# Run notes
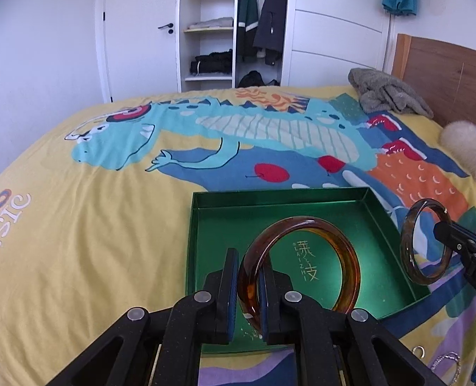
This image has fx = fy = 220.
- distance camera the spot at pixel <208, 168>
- 0.416 meters.
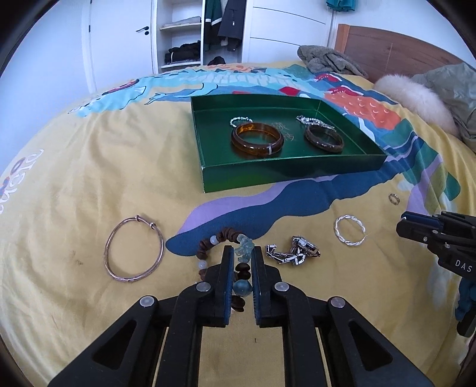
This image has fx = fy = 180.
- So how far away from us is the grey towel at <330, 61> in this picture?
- 0.584 meters.
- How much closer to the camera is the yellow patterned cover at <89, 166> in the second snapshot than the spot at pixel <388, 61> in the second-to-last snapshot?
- 0.822 meters.
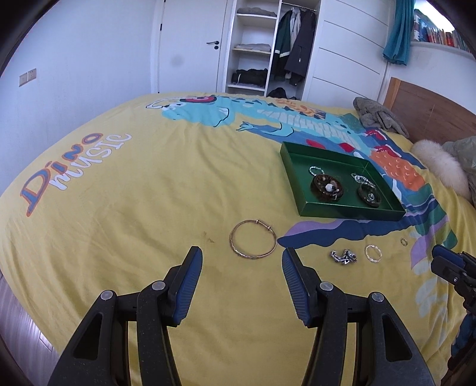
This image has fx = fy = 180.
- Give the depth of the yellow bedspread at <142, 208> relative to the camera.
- 0.272 meters.
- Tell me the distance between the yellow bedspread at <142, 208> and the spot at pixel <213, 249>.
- 0.138 meters.
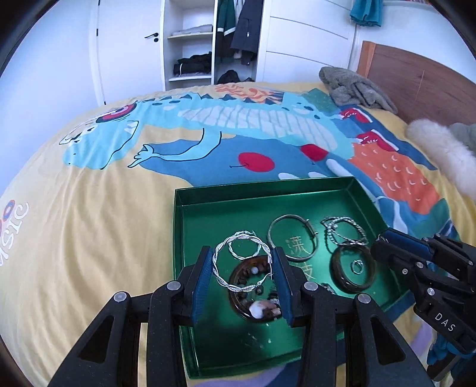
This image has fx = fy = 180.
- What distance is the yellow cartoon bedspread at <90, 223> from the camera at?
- 0.214 meters.
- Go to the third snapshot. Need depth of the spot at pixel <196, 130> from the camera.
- 0.490 meters.
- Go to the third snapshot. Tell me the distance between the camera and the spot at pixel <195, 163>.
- 0.376 meters.
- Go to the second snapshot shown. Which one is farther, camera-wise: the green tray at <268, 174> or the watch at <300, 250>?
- The green tray.
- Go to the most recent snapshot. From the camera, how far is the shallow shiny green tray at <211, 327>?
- 0.156 meters.
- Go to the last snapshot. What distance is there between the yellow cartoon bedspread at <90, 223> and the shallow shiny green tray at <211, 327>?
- 0.237 meters.
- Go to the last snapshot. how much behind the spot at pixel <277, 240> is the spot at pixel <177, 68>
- 0.917 meters.
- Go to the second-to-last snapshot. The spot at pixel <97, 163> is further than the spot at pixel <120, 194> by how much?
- 0.060 meters.
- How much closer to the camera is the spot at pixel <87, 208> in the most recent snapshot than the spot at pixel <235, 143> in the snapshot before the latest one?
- 0.236 meters.
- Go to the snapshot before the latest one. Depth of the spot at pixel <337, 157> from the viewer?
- 0.467 meters.
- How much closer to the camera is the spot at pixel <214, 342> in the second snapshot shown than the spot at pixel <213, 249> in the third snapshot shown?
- 0.143 meters.
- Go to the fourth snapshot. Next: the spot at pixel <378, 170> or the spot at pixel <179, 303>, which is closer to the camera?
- The spot at pixel <179, 303>.
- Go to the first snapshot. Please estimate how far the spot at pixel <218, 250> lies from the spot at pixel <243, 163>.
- 0.206 meters.
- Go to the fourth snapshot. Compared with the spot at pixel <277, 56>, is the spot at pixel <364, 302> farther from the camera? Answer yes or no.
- No.
